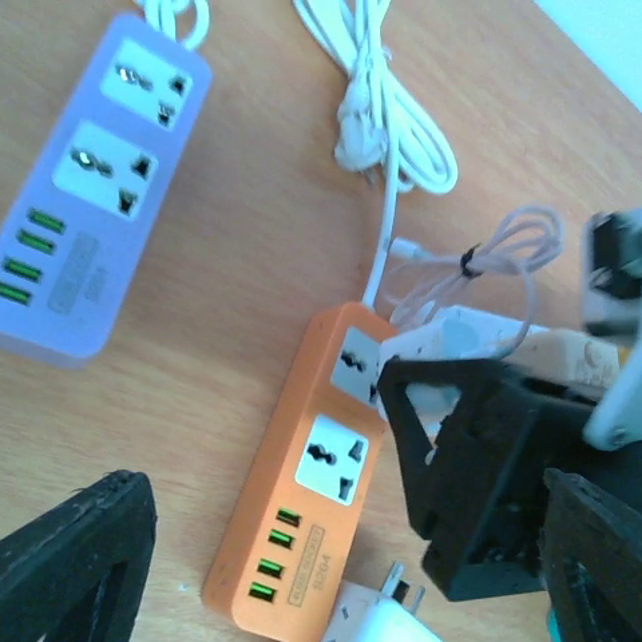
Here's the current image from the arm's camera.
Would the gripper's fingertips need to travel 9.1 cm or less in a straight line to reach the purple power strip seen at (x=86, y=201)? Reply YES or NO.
NO.

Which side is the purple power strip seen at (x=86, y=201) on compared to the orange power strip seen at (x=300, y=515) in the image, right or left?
Left.

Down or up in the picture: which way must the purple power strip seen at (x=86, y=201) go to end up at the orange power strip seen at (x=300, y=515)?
Down.

